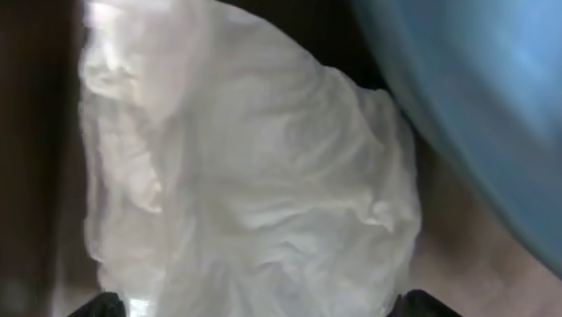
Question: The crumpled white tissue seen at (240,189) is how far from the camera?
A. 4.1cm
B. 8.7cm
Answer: B

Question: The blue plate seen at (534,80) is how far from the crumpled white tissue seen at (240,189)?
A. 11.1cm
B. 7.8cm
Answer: B

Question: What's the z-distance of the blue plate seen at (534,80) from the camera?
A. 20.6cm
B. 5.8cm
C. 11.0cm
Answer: C

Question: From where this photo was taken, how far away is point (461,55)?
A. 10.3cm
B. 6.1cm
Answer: A

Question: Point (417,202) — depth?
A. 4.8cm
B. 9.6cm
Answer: B

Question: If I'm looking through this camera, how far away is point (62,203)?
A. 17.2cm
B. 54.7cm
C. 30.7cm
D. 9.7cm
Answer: D

